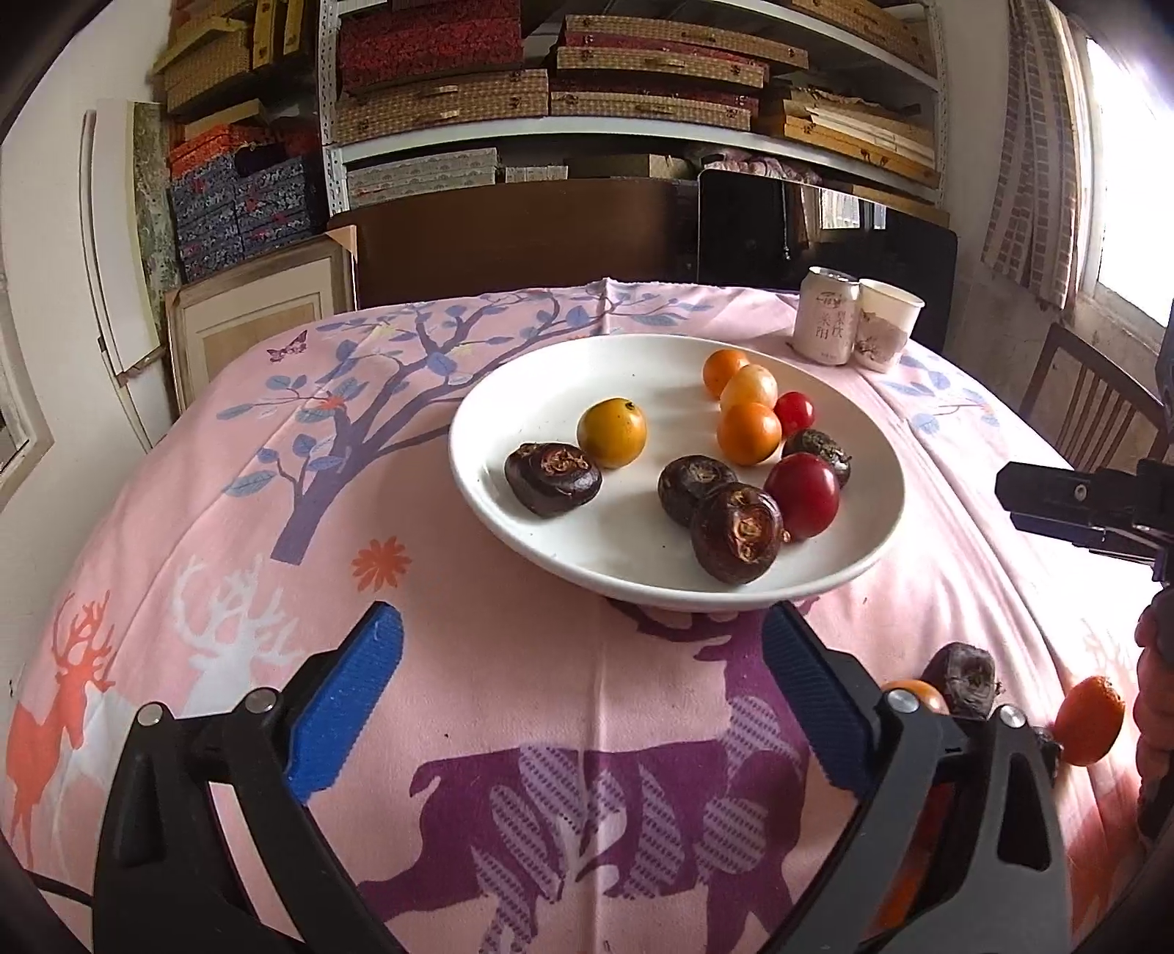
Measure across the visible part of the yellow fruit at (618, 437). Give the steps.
Real size ≈ 3.6 cm
Edges: (592, 406), (636, 458)
Apparent size = sqrt((636 - 592)^2 + (458 - 406)^2) = 68 px
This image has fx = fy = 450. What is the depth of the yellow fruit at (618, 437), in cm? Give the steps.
Distance from the camera = focal length * real size / apparent size = 450 * 3.6 / 68 = 23.8 cm
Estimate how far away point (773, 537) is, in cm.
17.5
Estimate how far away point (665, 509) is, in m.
0.213
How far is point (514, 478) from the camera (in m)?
0.216
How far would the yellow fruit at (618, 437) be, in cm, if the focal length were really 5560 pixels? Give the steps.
Distance from the camera = focal length * real size / apparent size = 5560 * 3.6 / 68 = 294.4 cm
